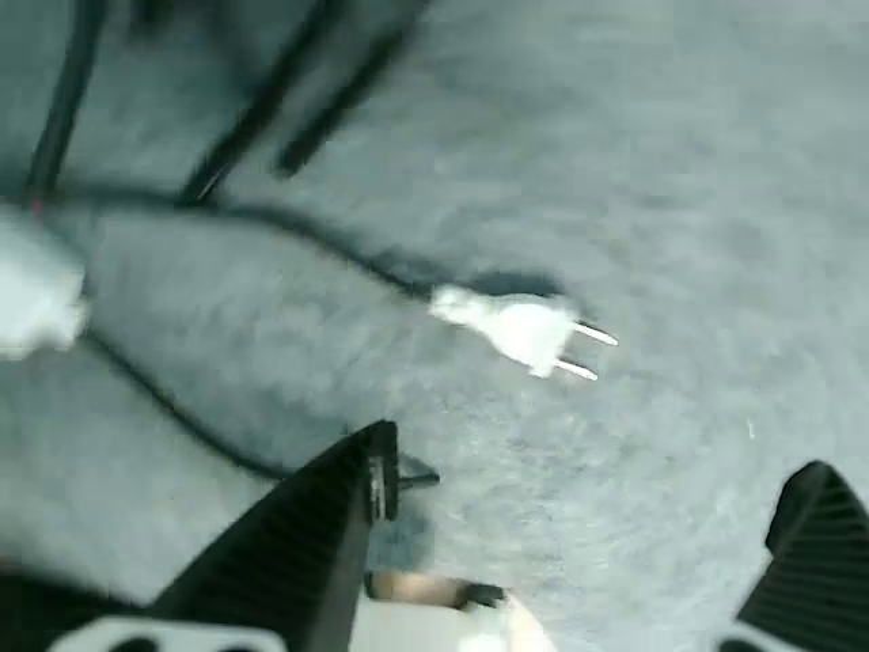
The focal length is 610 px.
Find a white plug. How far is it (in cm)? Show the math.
Location: (513, 323)
Edge pixels: (503, 354), (537, 297)
Apparent size = √((537 - 503)² + (354 - 297)²) = 66 px
Physical size ≈ 2.0 cm
Depth = focal length · physical size / apparent size = 610 · 2.0 / 66 = 18.5 cm
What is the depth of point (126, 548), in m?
0.221
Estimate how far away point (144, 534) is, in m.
0.219
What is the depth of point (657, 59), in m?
0.160
